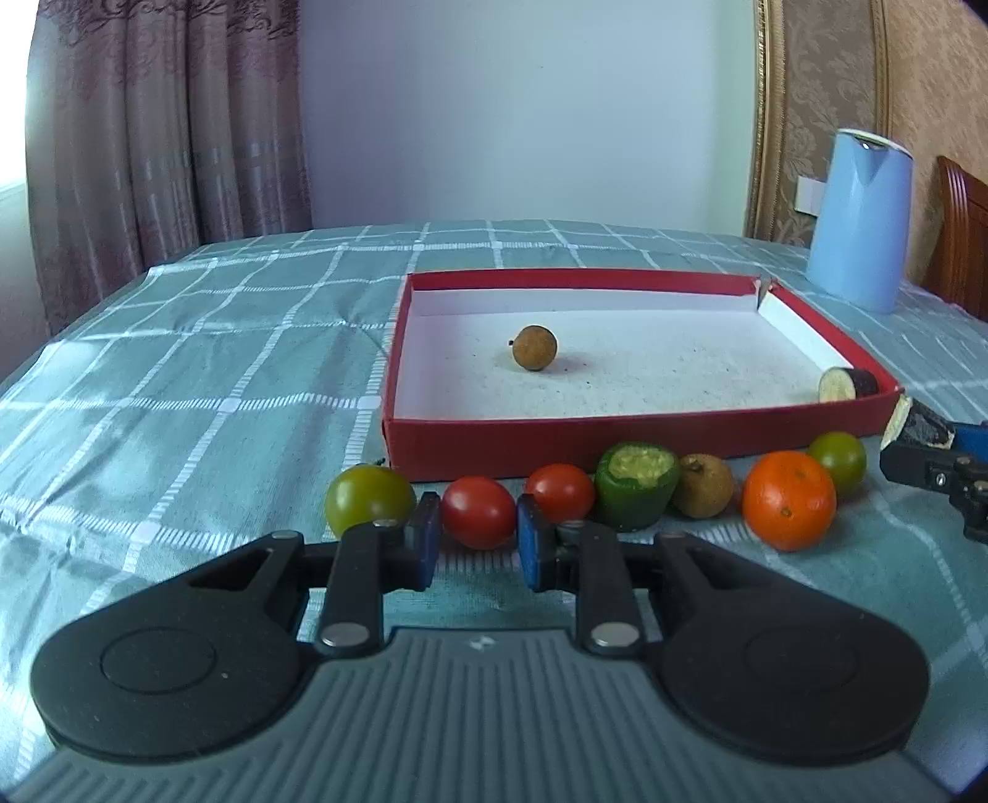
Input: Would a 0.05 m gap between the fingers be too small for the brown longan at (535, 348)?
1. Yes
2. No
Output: 2.
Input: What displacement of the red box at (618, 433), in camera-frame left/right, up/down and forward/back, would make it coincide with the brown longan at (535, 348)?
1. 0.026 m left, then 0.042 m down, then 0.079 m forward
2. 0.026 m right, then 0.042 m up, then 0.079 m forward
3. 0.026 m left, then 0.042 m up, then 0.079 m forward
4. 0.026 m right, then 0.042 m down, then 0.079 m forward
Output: 3.
